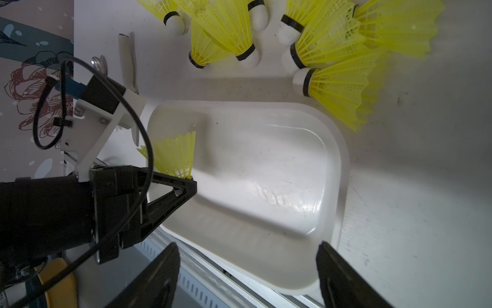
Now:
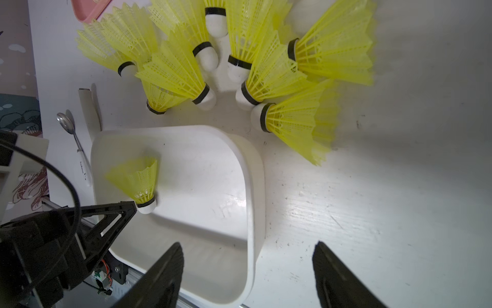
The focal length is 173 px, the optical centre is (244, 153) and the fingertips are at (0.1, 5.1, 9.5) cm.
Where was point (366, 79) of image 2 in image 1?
[423, 50]
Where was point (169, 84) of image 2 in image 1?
[222, 33]
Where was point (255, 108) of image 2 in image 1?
[299, 72]
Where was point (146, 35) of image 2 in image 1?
out of view
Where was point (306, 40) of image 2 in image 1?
[368, 5]
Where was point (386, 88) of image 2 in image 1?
[437, 67]
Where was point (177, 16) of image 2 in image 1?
out of view
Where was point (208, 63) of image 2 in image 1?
[258, 22]
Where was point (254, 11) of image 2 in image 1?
out of view
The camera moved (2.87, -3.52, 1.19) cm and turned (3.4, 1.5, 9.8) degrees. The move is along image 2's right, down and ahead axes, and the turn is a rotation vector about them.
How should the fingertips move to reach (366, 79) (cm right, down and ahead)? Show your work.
Same point in image 1: (423, 50)
Lens distortion: small
With the camera's turn undone = (423, 50) rotated by (-3.4, -1.5, -9.8) degrees = (390, 39)
Shift in y = 39 - 79 = -40 px
Pixels from centre = 39 - 153 = -114 px
Depth = (focal length × move down - pixels from centre × move ahead) / shift = (173 × (-3.52) - (-114) × 1.19) / (-40) = (-608.96 - (-135.66)) / (-40) = -473.3 / (-40) = 11.8 cm
Right of the camera ≈ 8.3 cm
Down from the camera ≈ -4.7 cm
Offset = (right, down, depth) - fingertips = (8.3, -4.7, 11.8) - (0.1, 5.1, 9.5) = (8.2, -9.8, 2.3) cm
Between the fingers? no
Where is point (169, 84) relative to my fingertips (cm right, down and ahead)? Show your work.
Same point in image 1: (222, 33)
Lens distortion: small, but non-square pixels can throw off triangulation
Depth ≈ 17.5 cm
Right of the camera ≈ -7.6 cm
Down from the camera ≈ -6.5 cm
Offset = (right, down, depth) - fingertips = (-7.6, -6.5, 17.5) - (0.1, 5.1, 9.5) = (-7.7, -11.6, 8.0) cm
Between the fingers? no
